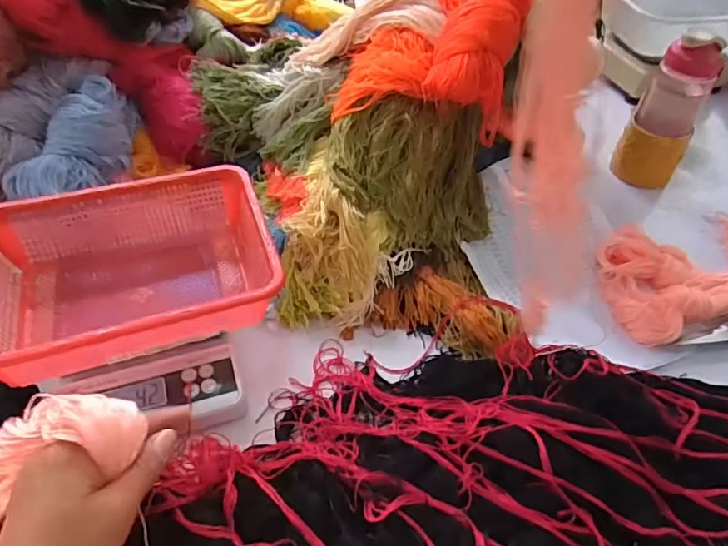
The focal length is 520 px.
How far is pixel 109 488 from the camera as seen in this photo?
0.305 meters

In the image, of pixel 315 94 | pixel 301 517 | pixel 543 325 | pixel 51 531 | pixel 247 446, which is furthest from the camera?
pixel 315 94

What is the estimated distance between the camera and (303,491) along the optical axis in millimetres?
391

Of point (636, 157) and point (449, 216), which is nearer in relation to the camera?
point (449, 216)

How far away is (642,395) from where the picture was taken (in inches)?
17.65

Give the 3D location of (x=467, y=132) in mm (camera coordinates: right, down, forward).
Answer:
(119, -162, 599)

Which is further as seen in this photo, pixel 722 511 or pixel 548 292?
pixel 548 292

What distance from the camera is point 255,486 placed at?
39.4 cm

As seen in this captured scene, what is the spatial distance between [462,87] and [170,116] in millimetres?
348

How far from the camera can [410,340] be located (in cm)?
53.4

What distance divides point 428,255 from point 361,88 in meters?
0.196

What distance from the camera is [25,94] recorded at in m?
0.581

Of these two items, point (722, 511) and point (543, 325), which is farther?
point (543, 325)

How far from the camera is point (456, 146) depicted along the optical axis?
59.9 centimetres

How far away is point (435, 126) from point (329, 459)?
37.2 cm

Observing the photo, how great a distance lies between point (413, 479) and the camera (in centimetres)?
40.7

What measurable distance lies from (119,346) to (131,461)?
12.8 cm

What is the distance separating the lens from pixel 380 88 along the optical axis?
562mm

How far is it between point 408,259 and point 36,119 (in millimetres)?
430

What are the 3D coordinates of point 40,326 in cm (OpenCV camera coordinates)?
(-29.0, 4.8, 47.7)

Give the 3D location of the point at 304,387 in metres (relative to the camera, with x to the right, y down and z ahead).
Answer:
(-0.056, 0.107, 0.489)

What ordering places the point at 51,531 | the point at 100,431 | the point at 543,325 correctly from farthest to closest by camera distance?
the point at 543,325, the point at 100,431, the point at 51,531

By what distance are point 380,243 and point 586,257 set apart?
248 millimetres
